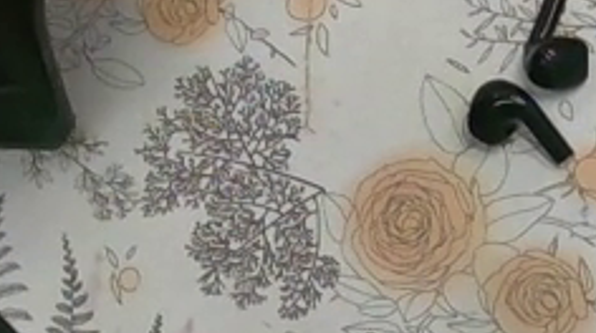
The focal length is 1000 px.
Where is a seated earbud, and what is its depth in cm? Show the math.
Pixel: (498, 109)
Edges: (470, 106), (553, 127)
Size in the image = √((553 − 470)² + (127 − 106)²) = 86 px
Physical size ≈ 2.3 cm
Depth = focal length × physical size / size in the image = 1000 × 2.3 / 86 = 26.7 cm
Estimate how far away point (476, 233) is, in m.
0.283
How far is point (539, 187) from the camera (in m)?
0.280
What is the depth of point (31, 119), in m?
0.284
